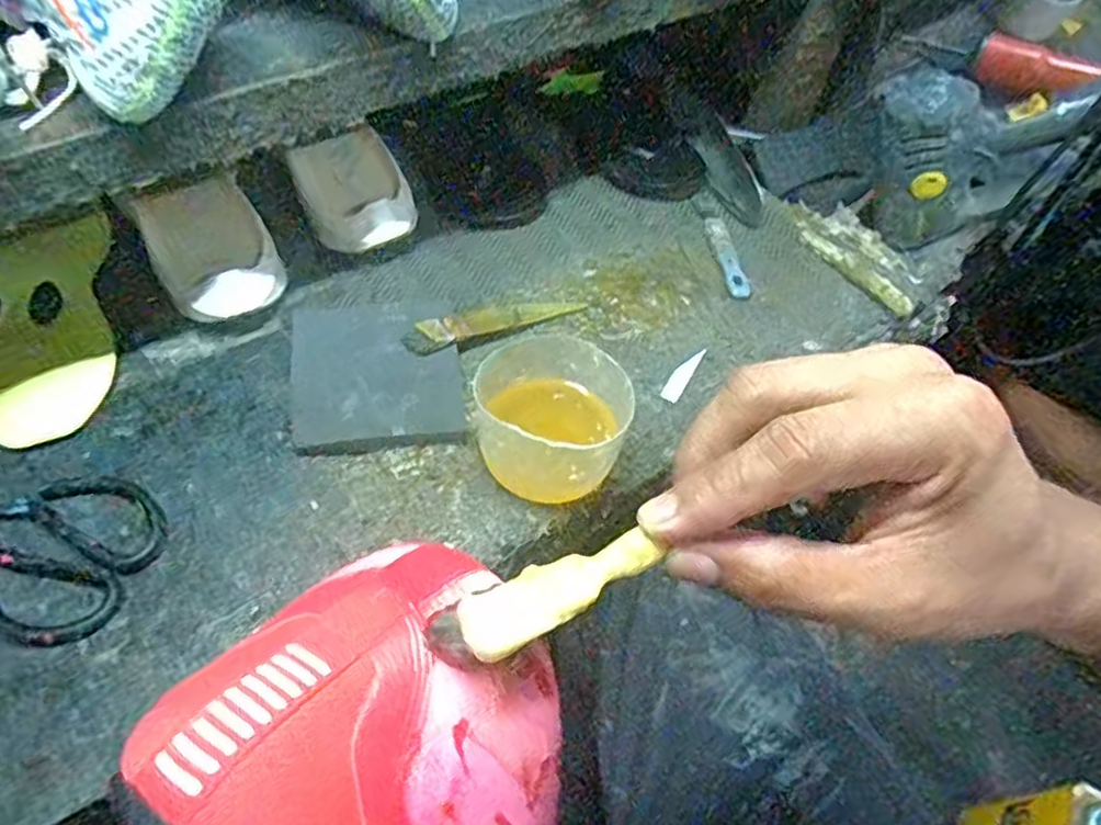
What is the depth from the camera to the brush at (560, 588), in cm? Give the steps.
Edge pixels: (440, 655), (646, 533)
True size across the view ≈ 6.0 cm
Size in the image = √((646 − 440)² + (655 − 533)²) = 239 px
Focal length ≈ 720 px
Depth = focal length × true size ÷ size in the image = 720 × 6.0 ÷ 239 = 18.1 cm
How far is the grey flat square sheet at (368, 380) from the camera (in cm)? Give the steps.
Edge pixels: (290, 381), (464, 381)
True size across the view ≈ 12.6 cm
Size in the image = 464 − 290 = 174 px
Depth = focal length × true size ÷ size in the image = 720 × 12.6 ÷ 174 = 52.1 cm
